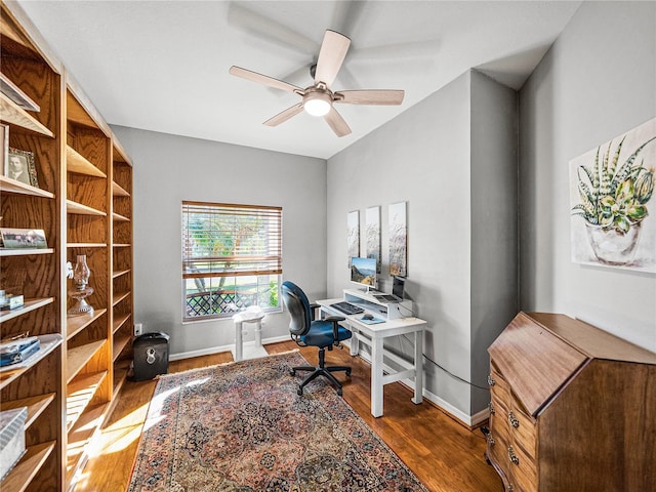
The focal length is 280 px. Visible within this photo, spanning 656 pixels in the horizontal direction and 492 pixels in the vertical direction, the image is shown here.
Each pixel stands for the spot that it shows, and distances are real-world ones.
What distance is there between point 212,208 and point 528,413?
11.5 feet

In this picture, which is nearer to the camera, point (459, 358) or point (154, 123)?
point (459, 358)

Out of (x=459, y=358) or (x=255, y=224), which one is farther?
(x=255, y=224)

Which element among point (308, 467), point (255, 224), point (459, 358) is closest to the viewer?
point (308, 467)

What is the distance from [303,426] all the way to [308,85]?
2703 millimetres

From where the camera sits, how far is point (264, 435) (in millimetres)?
1995

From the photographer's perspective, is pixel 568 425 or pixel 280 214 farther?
pixel 280 214

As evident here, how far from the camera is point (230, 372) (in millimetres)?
2930

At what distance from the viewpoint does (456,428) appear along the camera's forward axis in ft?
6.85

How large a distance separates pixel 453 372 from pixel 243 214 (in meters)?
2.99

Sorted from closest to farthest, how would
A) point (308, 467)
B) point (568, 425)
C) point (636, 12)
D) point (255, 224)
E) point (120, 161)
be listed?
1. point (568, 425)
2. point (636, 12)
3. point (308, 467)
4. point (120, 161)
5. point (255, 224)

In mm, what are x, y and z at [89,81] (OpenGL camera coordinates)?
(-1910, 1318, -2209)

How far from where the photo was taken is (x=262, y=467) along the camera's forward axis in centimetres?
171

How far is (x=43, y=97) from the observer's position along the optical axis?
1.34 metres

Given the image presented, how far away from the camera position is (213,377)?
2826 mm

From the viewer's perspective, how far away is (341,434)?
200 cm

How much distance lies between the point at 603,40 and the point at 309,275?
3.52 m

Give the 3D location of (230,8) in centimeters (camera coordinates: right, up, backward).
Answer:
(-55, 134, -155)

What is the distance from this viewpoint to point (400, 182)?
2.83 m

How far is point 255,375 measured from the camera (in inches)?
113

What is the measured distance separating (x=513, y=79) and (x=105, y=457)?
3.99 m

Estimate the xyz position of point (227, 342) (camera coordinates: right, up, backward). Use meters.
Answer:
(-1.31, -1.26, -3.57)

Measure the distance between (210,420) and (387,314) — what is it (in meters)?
1.68
